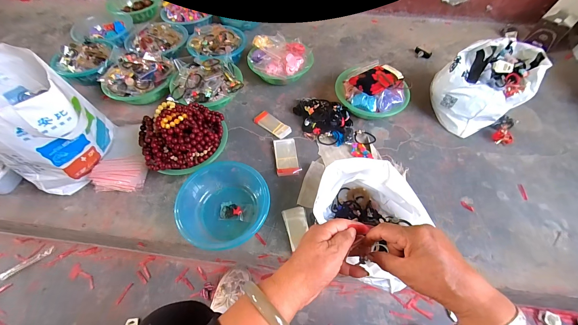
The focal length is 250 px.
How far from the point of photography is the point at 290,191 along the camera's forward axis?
0.70 m

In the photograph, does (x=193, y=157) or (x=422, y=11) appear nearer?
(x=193, y=157)

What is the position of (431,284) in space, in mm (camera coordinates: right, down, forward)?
(145, 125, 251)

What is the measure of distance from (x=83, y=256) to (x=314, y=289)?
34.66 inches

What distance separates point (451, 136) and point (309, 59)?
55.7 cm

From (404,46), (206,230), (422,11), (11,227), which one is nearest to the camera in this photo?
(206,230)

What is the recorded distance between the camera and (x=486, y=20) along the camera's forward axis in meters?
1.21

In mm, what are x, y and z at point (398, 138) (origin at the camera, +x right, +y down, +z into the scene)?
(359, -78, 803)

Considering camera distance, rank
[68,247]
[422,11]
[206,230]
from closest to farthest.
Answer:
[206,230] → [68,247] → [422,11]

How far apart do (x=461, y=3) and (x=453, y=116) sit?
78.2 centimetres

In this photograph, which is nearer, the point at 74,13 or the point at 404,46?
the point at 404,46

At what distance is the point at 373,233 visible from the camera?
1.012ft

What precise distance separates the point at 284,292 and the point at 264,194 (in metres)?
0.37

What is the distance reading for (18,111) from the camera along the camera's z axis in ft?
1.53

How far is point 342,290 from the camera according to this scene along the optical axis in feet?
2.37

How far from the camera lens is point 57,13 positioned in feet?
4.14

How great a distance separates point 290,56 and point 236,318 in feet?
2.67

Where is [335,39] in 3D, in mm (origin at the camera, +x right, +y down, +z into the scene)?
(208, -555, 1107)

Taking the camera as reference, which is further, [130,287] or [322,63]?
[322,63]

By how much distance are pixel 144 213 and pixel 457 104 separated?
0.99 m

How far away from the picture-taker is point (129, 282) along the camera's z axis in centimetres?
74.6

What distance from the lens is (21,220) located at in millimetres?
657

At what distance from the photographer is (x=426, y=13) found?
1.23m
